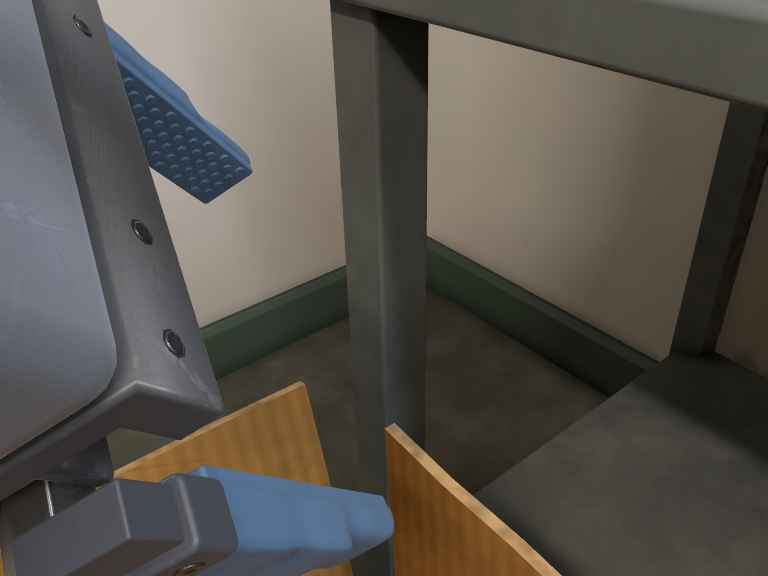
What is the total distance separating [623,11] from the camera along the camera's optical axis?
253 millimetres

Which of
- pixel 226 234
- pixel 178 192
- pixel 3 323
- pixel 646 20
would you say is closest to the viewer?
pixel 3 323

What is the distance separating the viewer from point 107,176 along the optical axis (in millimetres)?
114

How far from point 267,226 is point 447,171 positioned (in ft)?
1.082

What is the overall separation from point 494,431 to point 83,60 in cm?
100.6

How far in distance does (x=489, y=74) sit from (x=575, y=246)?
289 millimetres

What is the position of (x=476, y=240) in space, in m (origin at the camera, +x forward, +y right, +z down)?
(1.266, 0.160, -0.082)

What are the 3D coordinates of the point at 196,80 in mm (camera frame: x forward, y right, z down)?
(970, -248, -275)

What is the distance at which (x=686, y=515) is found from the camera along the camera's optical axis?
0.700m

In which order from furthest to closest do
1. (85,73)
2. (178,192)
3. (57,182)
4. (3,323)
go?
(178,192)
(85,73)
(57,182)
(3,323)

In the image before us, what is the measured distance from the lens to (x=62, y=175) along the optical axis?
0.101m

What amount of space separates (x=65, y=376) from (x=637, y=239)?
3.266ft

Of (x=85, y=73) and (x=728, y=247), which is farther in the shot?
(x=728, y=247)

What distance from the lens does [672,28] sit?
0.242 m

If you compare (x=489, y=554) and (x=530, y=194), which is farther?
(x=530, y=194)

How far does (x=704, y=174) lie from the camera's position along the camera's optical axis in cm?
88.7

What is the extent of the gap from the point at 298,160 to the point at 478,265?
0.368m

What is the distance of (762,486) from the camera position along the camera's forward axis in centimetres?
72.8

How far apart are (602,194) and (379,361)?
0.626 metres

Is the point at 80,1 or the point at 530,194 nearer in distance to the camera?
the point at 80,1

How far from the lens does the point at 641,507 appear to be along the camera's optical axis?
710 millimetres

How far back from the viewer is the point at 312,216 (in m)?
1.196

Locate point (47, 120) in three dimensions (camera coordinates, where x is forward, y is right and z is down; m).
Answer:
(0.105, -0.048, -0.024)
